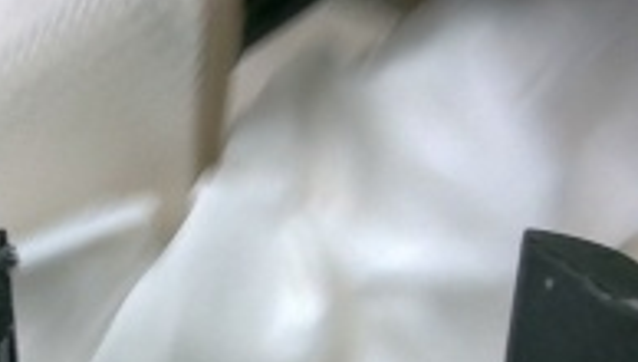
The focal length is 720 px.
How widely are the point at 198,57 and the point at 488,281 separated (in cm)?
17.2

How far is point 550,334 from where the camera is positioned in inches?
3.85

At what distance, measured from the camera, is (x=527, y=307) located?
0.336 feet

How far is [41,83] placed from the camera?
15.2 cm

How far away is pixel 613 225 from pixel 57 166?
23.9cm

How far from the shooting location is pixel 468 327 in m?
0.274

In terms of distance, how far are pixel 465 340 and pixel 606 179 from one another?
0.340 feet

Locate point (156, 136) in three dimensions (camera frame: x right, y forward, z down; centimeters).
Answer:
(-3.7, 16.0, -1.0)

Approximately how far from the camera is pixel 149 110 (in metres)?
0.155

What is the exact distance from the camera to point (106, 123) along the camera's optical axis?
0.514ft

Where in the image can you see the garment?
(366,261)

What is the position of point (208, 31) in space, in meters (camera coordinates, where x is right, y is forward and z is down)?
(-0.023, 0.144, -0.030)

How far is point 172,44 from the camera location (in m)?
0.146

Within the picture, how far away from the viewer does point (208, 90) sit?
0.507 ft
